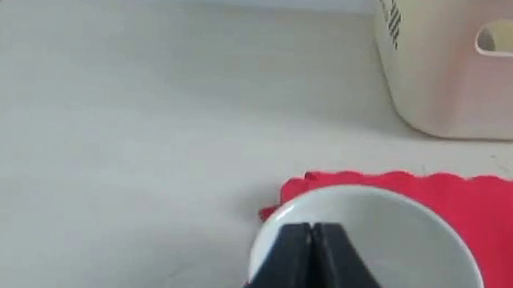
relative position of the white bowl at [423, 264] wrt fingertips in gripper coords
=> Right by 6.8 cm, down by 13.1 cm and forward by 18.3 cm.
